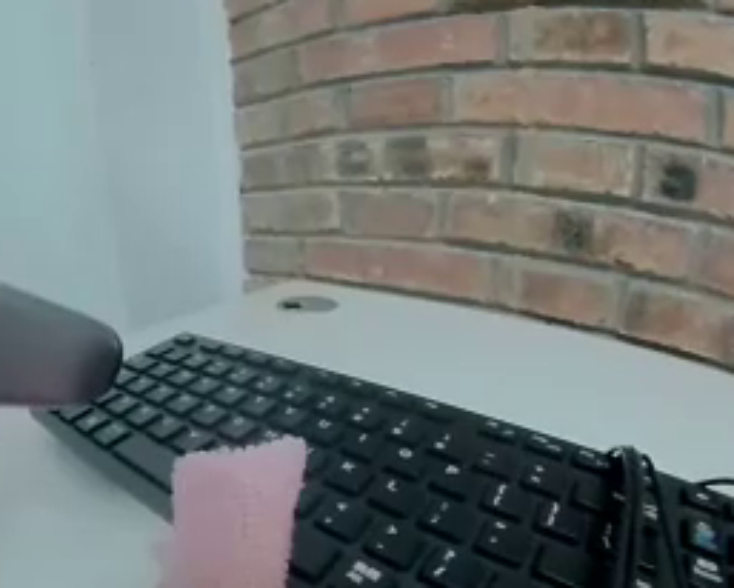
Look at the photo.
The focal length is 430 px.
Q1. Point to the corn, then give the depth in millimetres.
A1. not in view

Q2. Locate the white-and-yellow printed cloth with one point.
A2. not visible

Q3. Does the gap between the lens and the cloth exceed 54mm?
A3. yes

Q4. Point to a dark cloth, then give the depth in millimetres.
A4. no dark cloth visible

